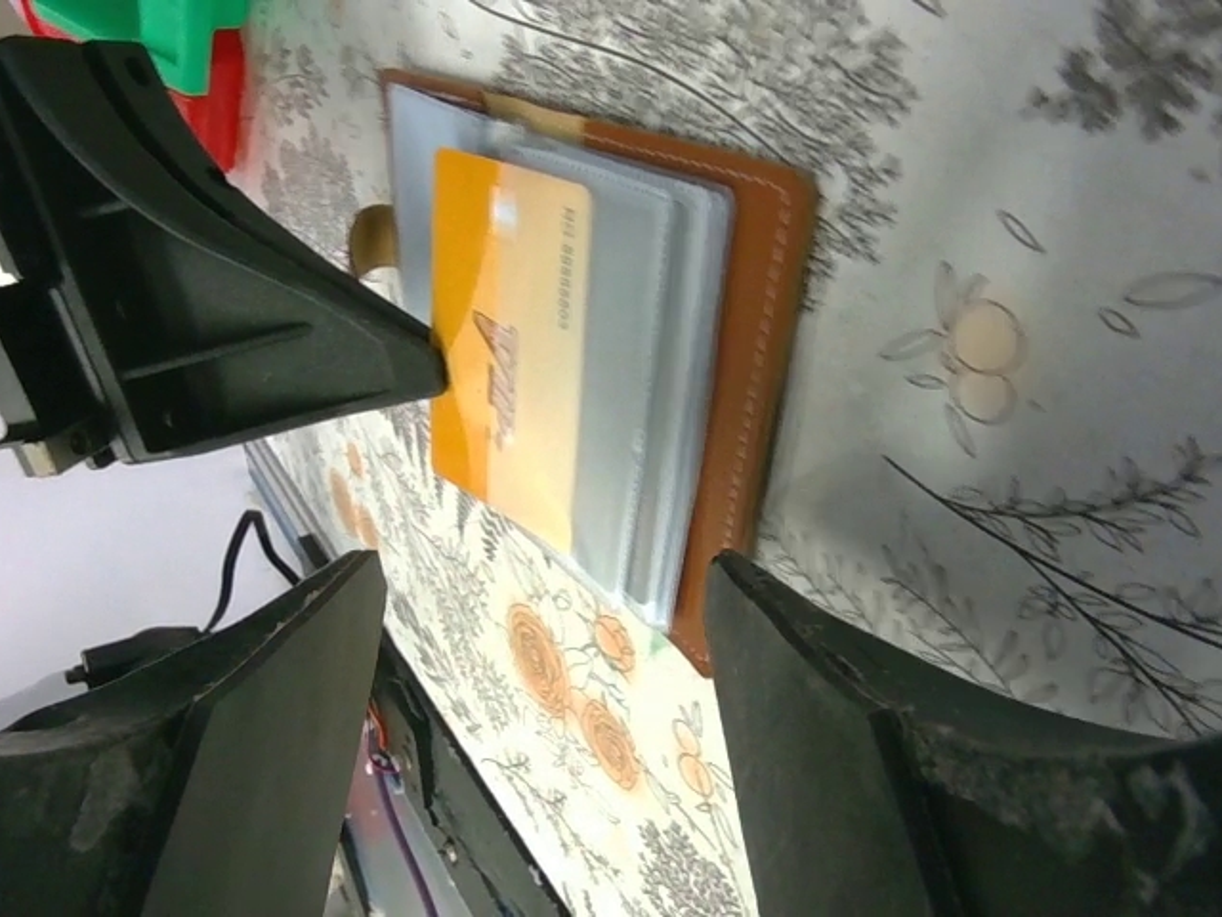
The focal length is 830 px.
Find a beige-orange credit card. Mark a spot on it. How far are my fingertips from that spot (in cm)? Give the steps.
Where the fingertips would meet: pixel (539, 569), depth ≈ 14.9 cm
Beige-orange credit card: pixel (510, 224), depth ≈ 17.7 cm
Forward = object depth − fingertip depth = 17.7 − 14.9 = 2.8 cm
Right of the fingertips ≈ -0.6 cm
Down from the fingertips ≈ -7.0 cm
Total distance = √(forward² + right² + down²) = √(2.8² + (-0.6)² + (-7.0)²) = 7.6 cm
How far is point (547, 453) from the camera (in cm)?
19.1
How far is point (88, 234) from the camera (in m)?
0.197
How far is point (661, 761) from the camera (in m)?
0.217
